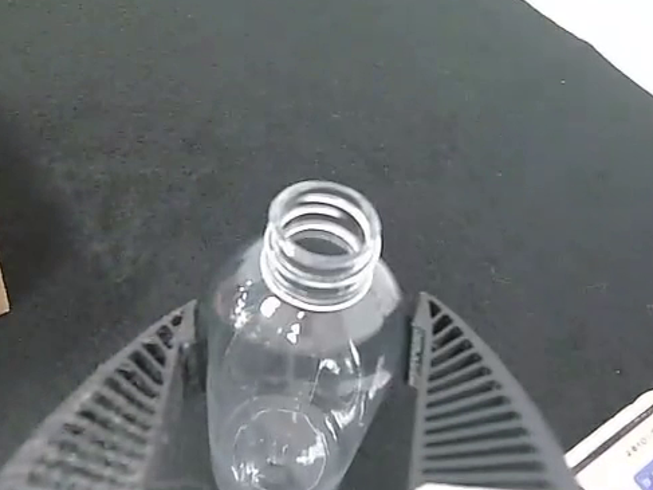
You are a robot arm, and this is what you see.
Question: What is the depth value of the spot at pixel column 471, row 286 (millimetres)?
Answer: 241

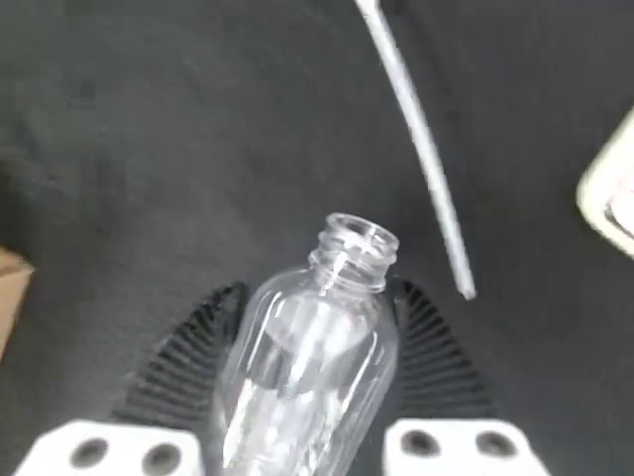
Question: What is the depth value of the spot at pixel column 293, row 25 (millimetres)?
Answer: 128

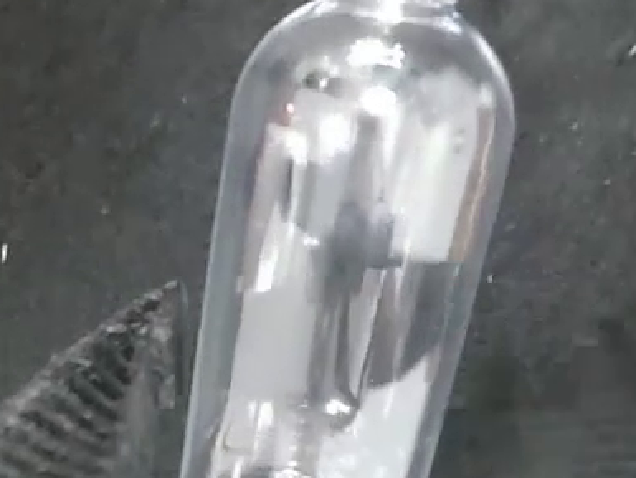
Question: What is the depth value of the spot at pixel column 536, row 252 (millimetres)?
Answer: 141

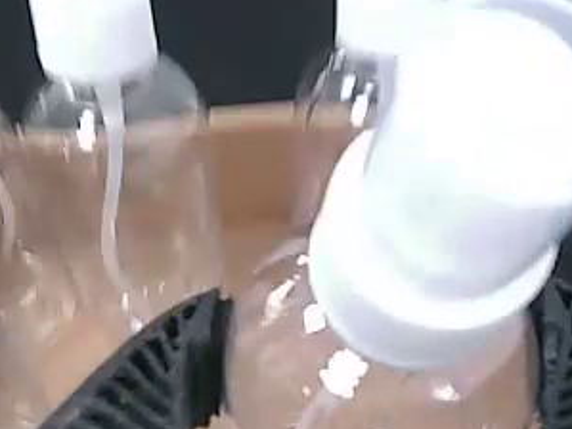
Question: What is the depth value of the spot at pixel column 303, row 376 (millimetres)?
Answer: 114

